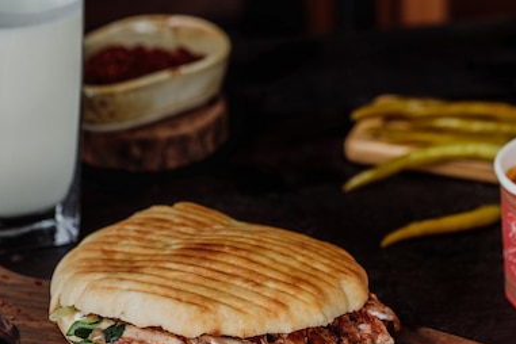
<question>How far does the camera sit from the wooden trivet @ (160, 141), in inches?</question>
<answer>52.8 in</answer>
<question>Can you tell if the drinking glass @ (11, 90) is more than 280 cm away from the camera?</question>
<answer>no</answer>
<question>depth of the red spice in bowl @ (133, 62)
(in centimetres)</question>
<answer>136.4 cm</answer>
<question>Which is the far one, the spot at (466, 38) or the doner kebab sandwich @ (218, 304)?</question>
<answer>the spot at (466, 38)</answer>
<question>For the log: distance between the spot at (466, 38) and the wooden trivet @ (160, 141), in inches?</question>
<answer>10.8 in</answer>
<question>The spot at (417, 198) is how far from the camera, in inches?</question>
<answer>51.6 in</answer>
